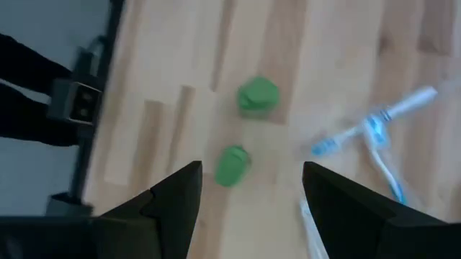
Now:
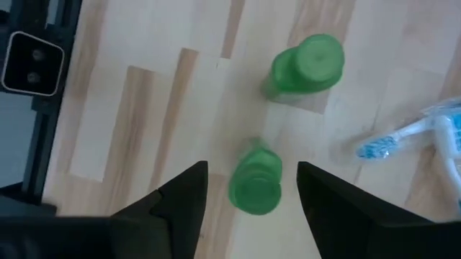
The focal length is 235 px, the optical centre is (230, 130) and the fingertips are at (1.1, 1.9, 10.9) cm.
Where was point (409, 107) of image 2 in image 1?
[345, 115]
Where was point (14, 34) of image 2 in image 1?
[73, 84]
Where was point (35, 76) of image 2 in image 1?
[85, 111]
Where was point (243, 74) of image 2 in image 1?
[225, 100]
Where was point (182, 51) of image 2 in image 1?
[182, 88]
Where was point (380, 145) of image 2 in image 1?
[328, 144]
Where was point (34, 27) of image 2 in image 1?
[85, 78]
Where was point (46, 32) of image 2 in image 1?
[91, 81]
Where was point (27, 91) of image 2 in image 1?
[80, 120]
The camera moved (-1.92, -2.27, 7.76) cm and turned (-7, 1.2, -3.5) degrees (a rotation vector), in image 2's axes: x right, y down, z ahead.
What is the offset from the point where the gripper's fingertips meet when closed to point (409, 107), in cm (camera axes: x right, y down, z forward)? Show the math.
In image 1: (345, 115)
Lens distortion: small
With the camera's turn undone = (345, 115) rotated by (7, -1.2, 3.5) degrees = (342, 93)
Disparity in x = 342 − 409 = -67 px
Pixels from centre = 342 − 230 = 112 px
Depth = (focal length × move right − pixels from centre × move ahead) / disparity = (235 × (-1.92) − 112 × 7.76) / (-67) = (-451.2 − 869.12) / (-67) = -1320.32 / (-67) = 19.7 cm
Right of the camera ≈ 15.2 cm
Down from the camera ≈ -2.0 cm
Offset = (right, down, depth) − fingertips = (15.2, -2.0, 19.7) − (1.1, 1.9, 10.9) = (14.1, -3.9, 8.8) cm
Would the fingertips close on that exact spot? no
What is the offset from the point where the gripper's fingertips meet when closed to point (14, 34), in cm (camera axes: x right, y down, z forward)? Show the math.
In image 1: (73, 84)
Lens distortion: small
With the camera's turn undone = (73, 84) rotated by (7, -1.2, 3.5) degrees = (64, 42)
Disparity in x = 64 − 14 = 50 px
Pixels from centre = 64 − 230 = -166 px
Depth = (focal length × move right − pixels from centre × move ahead) / disparity = (235 × (-1.92) − (-166) × 7.76) / 50 = (-451.2 − (-1288.16)) / 50 = 836.96 / 50 = 16.7 cm
Right of the camera ≈ -15.5 cm
Down from the camera ≈ -6.9 cm
Offset = (right, down, depth) − fingertips = (-15.5, -6.9, 16.7) − (1.1, 1.9, 10.9) = (-16.6, -8.8, 5.8) cm
Would the fingertips close on that exact spot? no
